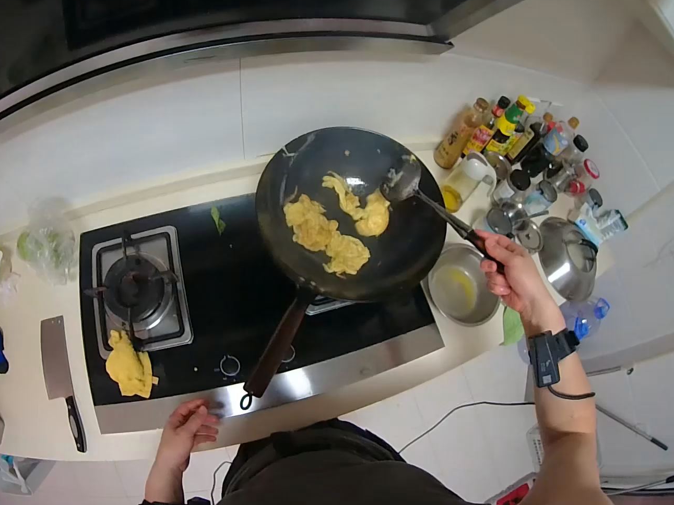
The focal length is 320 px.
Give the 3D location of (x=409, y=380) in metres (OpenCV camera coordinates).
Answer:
(0.148, 0.263, 0.612)

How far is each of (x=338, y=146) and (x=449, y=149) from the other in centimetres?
36.2

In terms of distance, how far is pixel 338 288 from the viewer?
1.982 ft

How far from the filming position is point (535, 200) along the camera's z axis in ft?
2.734

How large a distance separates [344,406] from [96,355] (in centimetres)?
50.9

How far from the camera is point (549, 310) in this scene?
1.198 feet

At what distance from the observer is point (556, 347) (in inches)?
13.14

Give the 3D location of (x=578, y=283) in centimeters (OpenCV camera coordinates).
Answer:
(75.5, 10.7, 79.7)

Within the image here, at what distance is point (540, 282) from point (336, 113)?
23.13 inches

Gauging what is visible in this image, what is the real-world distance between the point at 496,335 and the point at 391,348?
297 millimetres

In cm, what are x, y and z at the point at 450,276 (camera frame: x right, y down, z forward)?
(26.6, 5.8, 72.6)

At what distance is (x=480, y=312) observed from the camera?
2.243ft

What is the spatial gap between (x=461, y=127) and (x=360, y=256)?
45.3cm

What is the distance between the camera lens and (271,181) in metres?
0.514

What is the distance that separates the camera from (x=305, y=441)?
0.417 m

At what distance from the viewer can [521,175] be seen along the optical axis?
0.761 metres

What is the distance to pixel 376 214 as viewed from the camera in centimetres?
65.7
